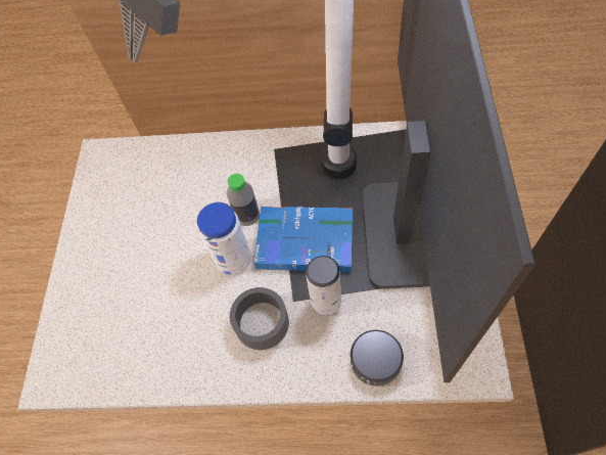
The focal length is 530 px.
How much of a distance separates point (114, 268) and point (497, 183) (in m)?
0.764

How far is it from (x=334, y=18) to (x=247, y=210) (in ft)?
1.237

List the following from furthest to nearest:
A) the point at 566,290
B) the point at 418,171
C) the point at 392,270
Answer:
the point at 566,290
the point at 392,270
the point at 418,171

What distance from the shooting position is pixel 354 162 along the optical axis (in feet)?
3.363

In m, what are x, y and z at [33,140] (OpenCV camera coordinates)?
(-1.223, -0.394, 2.386)

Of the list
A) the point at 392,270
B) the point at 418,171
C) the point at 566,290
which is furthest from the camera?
the point at 566,290

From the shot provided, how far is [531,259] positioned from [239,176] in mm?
617

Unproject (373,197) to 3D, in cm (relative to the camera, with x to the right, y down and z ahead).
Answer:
(13.5, -5.7, 100.8)

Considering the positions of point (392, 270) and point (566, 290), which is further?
point (566, 290)

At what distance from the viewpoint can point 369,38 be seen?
1.235 metres

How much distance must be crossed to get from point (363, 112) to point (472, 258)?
98.9 cm

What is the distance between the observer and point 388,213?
98.9 cm

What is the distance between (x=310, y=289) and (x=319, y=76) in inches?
27.36

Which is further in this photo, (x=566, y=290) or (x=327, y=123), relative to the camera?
(x=566, y=290)

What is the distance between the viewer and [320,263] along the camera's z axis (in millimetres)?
812

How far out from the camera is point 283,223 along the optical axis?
0.978m

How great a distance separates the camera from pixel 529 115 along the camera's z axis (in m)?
2.238

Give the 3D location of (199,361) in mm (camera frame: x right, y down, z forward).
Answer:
(-175, 227, 891)

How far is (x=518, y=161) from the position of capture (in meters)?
2.129

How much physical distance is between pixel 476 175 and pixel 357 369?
1.429ft

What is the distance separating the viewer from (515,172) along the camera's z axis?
2104mm

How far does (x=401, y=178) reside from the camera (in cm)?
84.4
